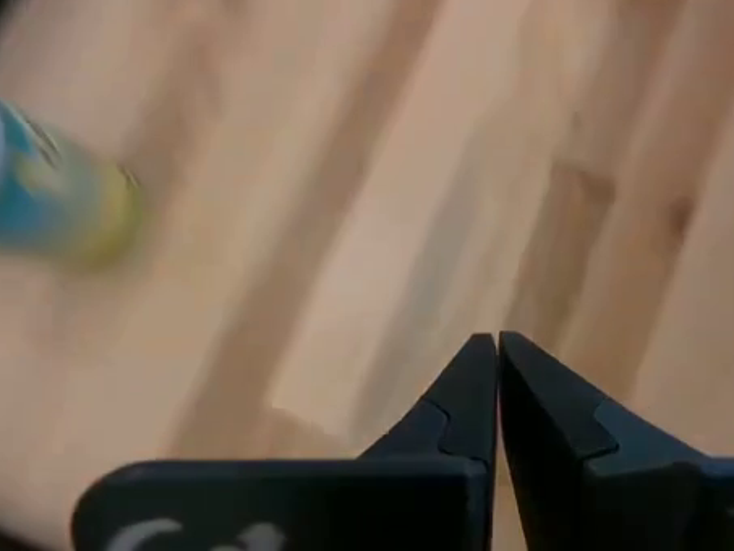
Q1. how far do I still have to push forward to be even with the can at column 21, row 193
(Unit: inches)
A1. 4 inches

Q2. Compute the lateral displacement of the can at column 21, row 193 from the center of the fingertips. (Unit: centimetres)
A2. Left: 18 centimetres

